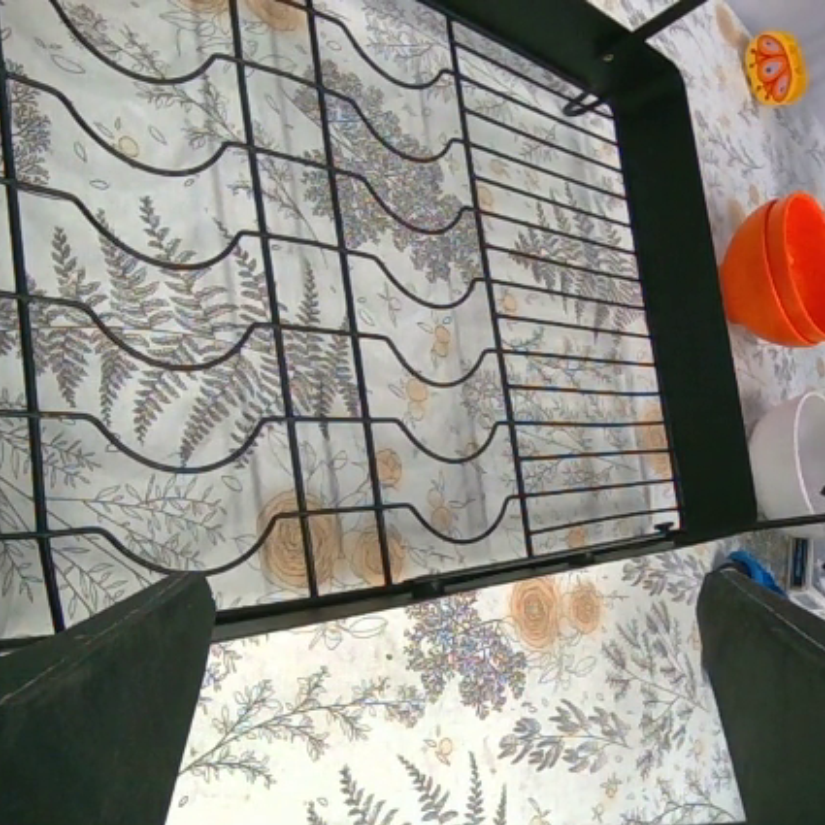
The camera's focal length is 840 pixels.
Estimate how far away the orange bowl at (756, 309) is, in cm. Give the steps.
Actual span: about 9.0 cm
Edge pixels: (742, 223), (775, 343)
Span in pixels = sqrt((775 - 742)^2 + (343 - 223)^2) = 124 px
Depth = focal length * actual span / span in pixels = 840 * 9.0 / 124 = 61.0 cm
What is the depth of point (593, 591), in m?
0.465
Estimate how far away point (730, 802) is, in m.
0.536
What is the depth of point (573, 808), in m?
0.424
